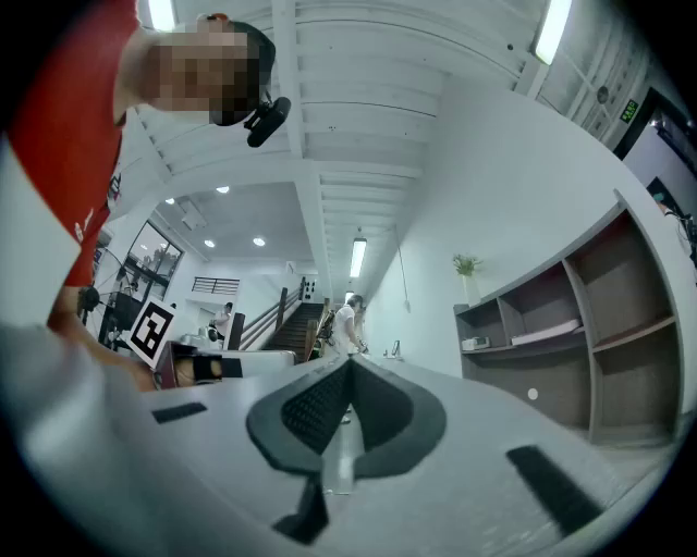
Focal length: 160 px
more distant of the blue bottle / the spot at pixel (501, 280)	can't see any blue bottle
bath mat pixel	no bath mat in this image
the plant at (465, 265) to the spot at pixel (411, 318) dist	1.09 meters
